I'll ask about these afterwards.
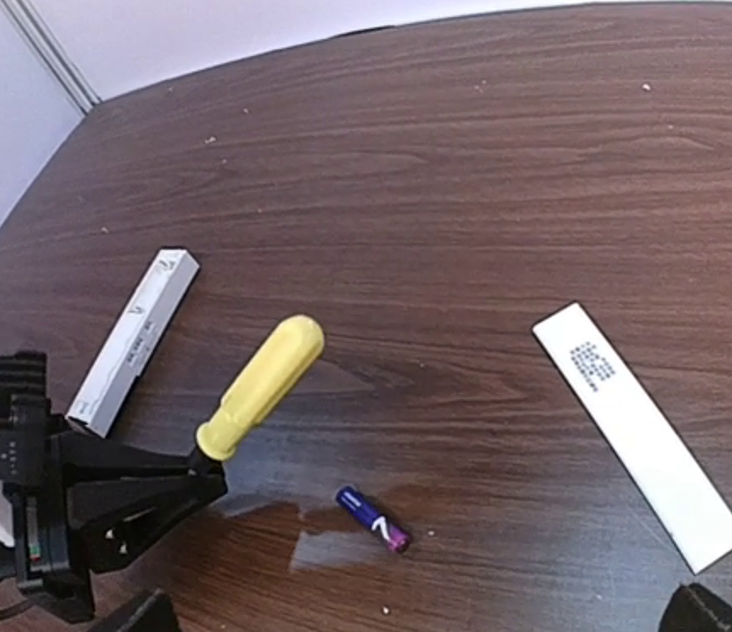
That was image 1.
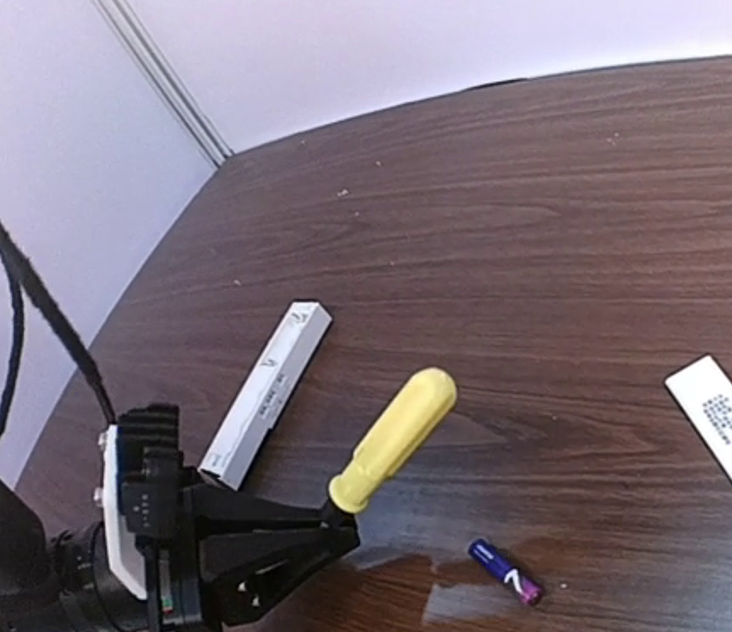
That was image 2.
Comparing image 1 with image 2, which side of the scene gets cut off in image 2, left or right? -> right
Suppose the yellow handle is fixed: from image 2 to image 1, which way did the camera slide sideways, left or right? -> right
